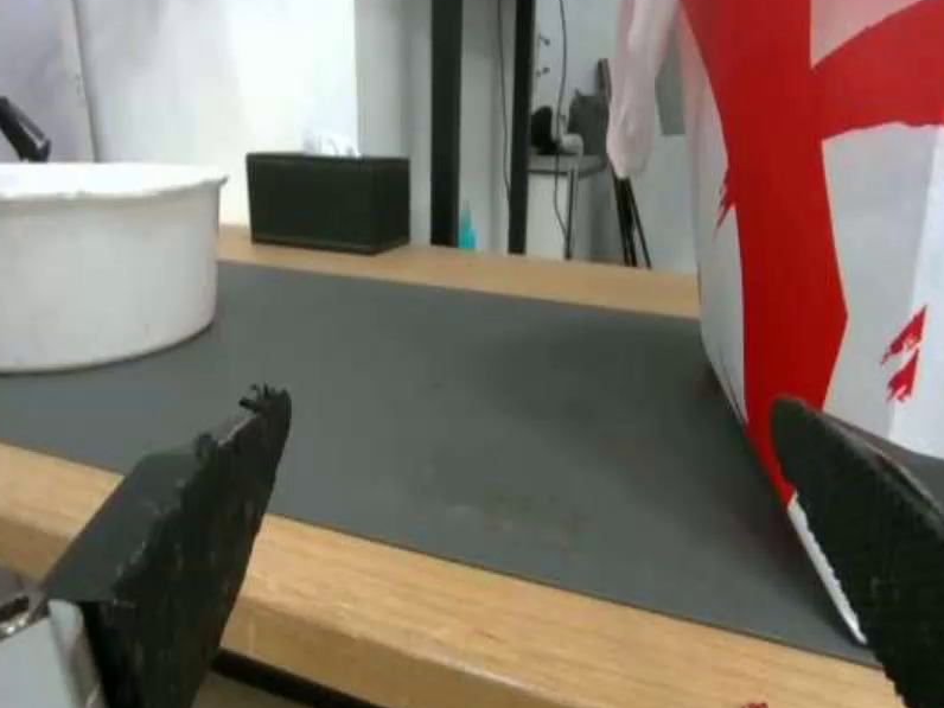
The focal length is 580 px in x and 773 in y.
Please tell me how long the black tissue box is.
Options: 8.9 in | 13.3 in
8.9 in
